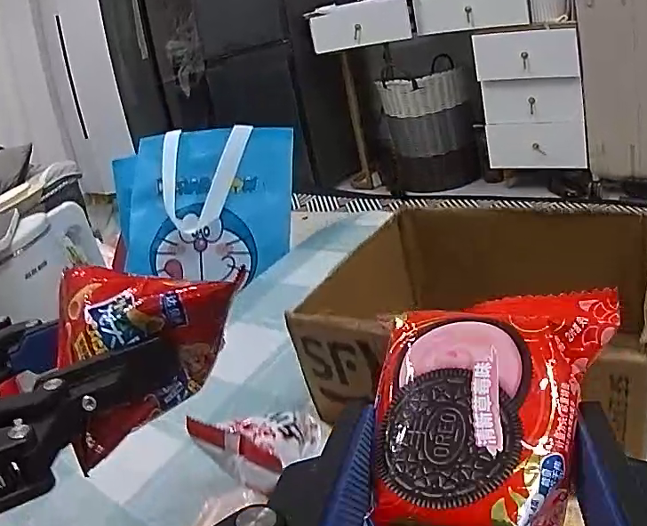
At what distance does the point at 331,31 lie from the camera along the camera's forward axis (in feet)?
6.679

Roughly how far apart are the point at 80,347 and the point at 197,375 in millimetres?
48

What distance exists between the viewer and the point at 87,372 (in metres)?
0.171

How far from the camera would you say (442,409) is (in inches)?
4.16

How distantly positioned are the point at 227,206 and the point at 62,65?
11.383 feet

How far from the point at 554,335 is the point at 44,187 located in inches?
77.80

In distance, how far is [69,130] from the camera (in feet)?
11.962

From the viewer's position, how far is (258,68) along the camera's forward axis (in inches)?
92.55

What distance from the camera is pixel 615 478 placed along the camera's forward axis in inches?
2.96

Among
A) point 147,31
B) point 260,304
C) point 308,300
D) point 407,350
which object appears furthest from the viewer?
point 147,31

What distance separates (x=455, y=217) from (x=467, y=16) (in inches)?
63.91

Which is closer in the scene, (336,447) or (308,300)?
(336,447)

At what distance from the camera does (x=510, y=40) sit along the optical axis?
5.544 ft

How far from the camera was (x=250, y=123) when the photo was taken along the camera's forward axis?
2.524 metres

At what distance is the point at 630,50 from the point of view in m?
1.468

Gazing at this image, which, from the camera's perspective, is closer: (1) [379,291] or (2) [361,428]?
(2) [361,428]

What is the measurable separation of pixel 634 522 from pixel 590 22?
1.842 meters

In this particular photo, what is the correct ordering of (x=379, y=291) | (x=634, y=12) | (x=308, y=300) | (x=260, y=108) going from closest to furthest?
(x=308, y=300) < (x=379, y=291) < (x=634, y=12) < (x=260, y=108)

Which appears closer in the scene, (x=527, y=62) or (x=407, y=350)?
(x=407, y=350)

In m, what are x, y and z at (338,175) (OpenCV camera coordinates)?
(0.061, -0.399, 2.507)

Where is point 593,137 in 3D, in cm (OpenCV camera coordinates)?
(91.3, -44.9, 168.7)

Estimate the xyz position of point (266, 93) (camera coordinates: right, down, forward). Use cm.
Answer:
(-28.5, -75.5, 238.5)

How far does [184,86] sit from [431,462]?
3.037 m
